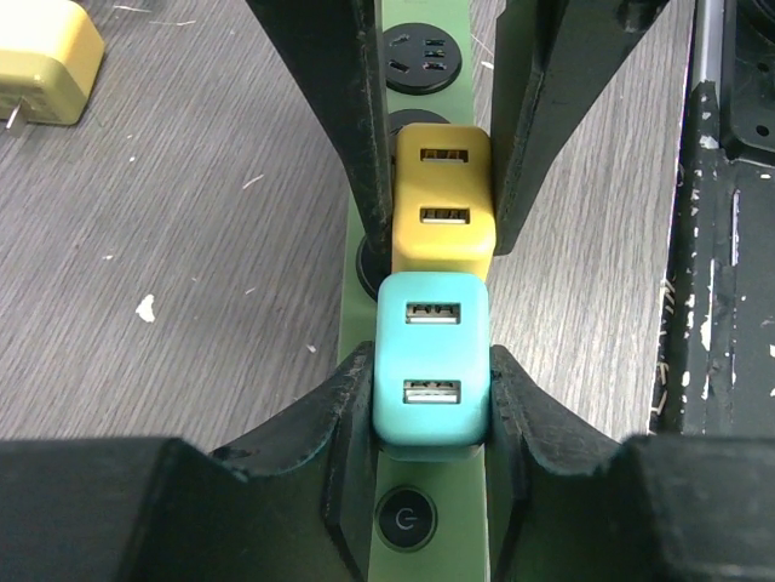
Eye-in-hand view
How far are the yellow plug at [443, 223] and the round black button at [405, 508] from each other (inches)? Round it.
3in
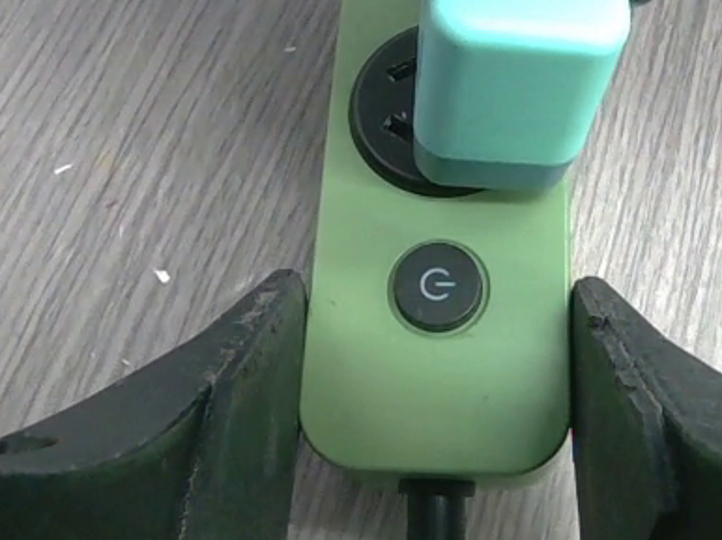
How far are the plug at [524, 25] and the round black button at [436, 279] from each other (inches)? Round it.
2in
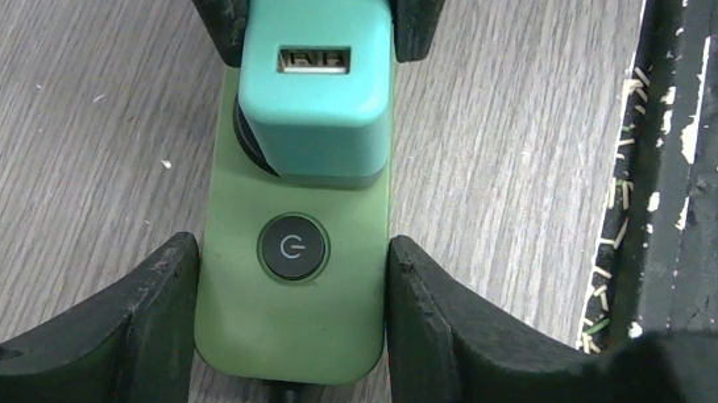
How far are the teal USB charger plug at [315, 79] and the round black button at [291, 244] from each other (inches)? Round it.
2in
